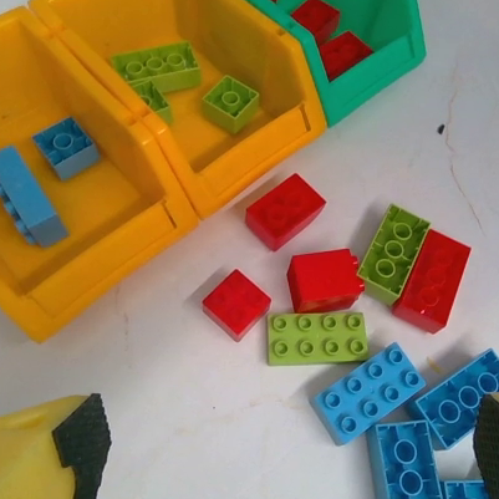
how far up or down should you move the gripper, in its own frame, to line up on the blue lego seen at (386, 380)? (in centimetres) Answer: 13.5 cm down
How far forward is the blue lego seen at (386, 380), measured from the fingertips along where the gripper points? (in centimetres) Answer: 16.1 cm
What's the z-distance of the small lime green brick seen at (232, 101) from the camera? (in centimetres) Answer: 37.8 cm
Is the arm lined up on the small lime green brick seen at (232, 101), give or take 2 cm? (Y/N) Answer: N
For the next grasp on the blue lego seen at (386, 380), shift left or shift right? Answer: right
